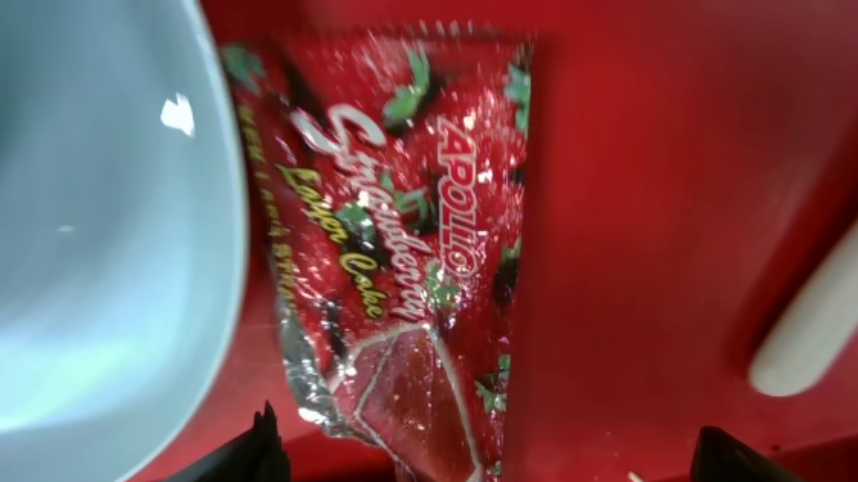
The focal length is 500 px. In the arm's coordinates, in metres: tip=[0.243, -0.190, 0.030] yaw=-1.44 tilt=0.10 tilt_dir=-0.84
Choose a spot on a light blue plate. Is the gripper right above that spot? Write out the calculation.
Light blue plate: pixel (124, 219)
Spot straight below the gripper: (476, 368)
Gap right in the image ≈ -0.078 m
Gap up in the image ≈ 0.036 m
Image right, in the arm's axes = (cos(yaw), sin(yaw)) = (cos(-1.44), sin(-1.44)) = (0.130, -0.991)
Image up, in the arm's axes = (-sin(yaw), cos(yaw)) = (0.991, 0.130)
Move = gap right × image right + gap up × image up = -0.078 × (0.130, -0.991) + 0.036 × (0.991, 0.130) = (0.026, 0.082) m
Goal = tip + move = (0.243, -0.190) + (0.026, 0.082) = (0.269, -0.108) m
Length of the move = √(0.026² + 0.082²) = 0.086 m
Lined up (within 0.02 m)? 0.086 ≥ 0.02, so no
